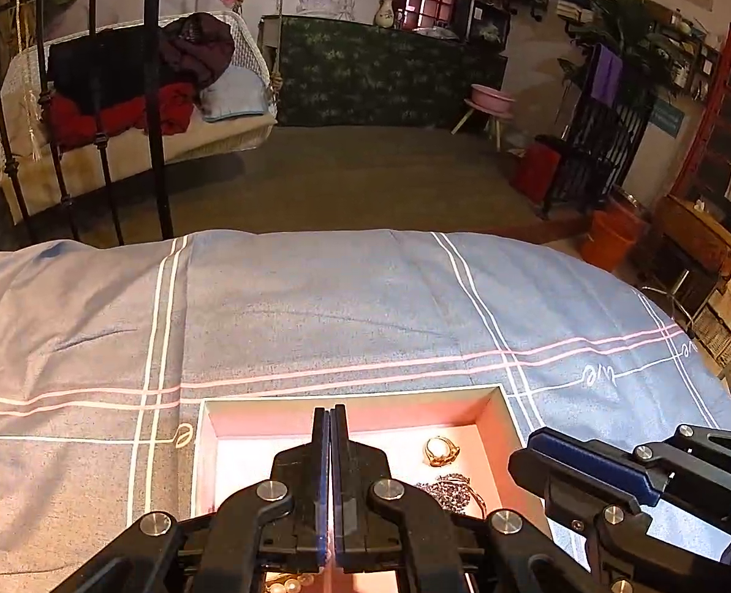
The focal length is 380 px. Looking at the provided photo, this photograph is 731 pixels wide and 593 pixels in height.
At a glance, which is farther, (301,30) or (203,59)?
(301,30)

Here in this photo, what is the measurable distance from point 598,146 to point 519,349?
2320mm

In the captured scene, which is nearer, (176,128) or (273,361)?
(273,361)

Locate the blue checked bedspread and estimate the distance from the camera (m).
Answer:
[269, 306], 0.332 m

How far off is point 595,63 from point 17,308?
203.5 centimetres

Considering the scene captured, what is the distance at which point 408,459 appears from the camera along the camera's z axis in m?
0.245

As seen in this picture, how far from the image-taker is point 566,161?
5.698 feet

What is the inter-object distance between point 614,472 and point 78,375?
0.360 meters

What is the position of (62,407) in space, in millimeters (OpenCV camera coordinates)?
(-239, 86, 218)

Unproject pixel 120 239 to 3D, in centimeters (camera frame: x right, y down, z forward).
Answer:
(-60.3, -15.2, 78.5)

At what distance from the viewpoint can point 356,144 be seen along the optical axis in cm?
214.0

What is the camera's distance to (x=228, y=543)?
0.187 feet

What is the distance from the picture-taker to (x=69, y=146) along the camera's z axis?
902 mm

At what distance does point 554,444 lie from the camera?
126 millimetres

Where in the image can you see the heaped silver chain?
(446, 487)

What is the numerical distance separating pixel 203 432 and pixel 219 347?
4.23 inches

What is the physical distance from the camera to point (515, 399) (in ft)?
0.994

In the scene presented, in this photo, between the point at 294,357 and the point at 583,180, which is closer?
the point at 294,357

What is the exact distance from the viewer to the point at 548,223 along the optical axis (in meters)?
1.798

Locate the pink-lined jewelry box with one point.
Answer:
(505, 416)

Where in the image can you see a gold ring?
(440, 449)
